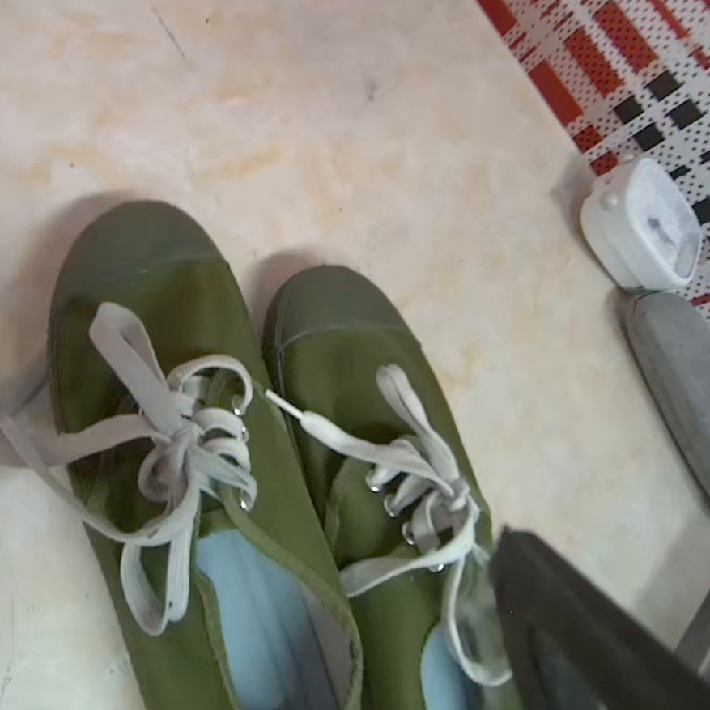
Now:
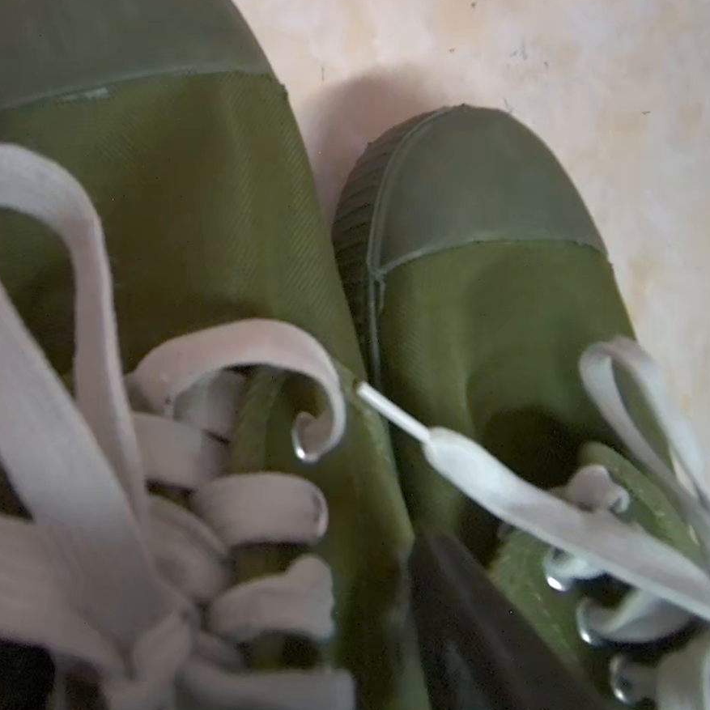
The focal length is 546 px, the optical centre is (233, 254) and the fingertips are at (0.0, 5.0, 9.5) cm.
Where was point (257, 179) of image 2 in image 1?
[213, 302]
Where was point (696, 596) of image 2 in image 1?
[418, 468]
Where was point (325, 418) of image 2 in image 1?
[244, 393]
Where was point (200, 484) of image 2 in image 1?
[194, 414]
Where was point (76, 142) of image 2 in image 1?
[135, 292]
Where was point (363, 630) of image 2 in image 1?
[265, 477]
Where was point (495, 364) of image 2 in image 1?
[349, 396]
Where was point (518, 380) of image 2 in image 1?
[365, 405]
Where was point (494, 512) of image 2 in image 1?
[337, 450]
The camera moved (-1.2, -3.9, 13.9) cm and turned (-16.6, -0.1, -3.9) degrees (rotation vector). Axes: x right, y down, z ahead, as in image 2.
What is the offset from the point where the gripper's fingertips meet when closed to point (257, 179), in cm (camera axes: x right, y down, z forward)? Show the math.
In image 1: (213, 302)
Lens distortion: small
Corrected for the turn = (213, 302) rotated by (16.6, 0.1, 3.9) degrees = (216, 141)
Disparity in x = 216 - 257 = -41 px
Pixels from centre = 216 - 233 = -17 px
Depth = (focal length * move right - pixels from centre * move ahead) / disparity = (546 * (-1.2) - (-17) * 13.9) / (-41) = (-655.2 - (-236.3)) / (-41) = -418.9 / (-41) = 10.2 cm
Right of the camera = (x - centre x) * depth / focal length = (257 - 233) * 10.2 / 546 = 0.4 cm
Down from the camera = (y - centre y) * depth / focal length = (179 - 254) * 10.2 / 546 = -1.4 cm
From the fingertips = (right, down, depth) - fingertips = (0.4, -1.4, 10.2) - (0.0, 5.0, 9.5) = (0.4, -6.4, 0.7) cm
If I closed now, would that point be between the fingertips? no
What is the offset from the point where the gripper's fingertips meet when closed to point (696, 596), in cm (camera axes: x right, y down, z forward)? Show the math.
In image 1: (418, 468)
Lens distortion: small
Corrected for the turn = (418, 468) rotated by (16.6, 0.1, 3.9) degrees = (398, 311)
Disparity in x = 398 - 696 = -298 px
Pixels from centre = 398 - 233 = 165 px
Depth = (focal length * move right - pixels from centre * move ahead) / disparity = (546 * (-1.2) - 165 * 13.9) / (-298) = (-655.2 - 2293.5) / (-298) = -2948.7 / (-298) = 9.9 cm
Right of the camera: about 8.4 cm
Down from the camera: about 5.8 cm
From the fingertips = (right, down, depth) - fingertips = (8.4, 5.8, 9.9) - (0.0, 5.0, 9.5) = (8.4, 0.8, 0.4) cm
If I closed now, would that point be between the fingertips? no
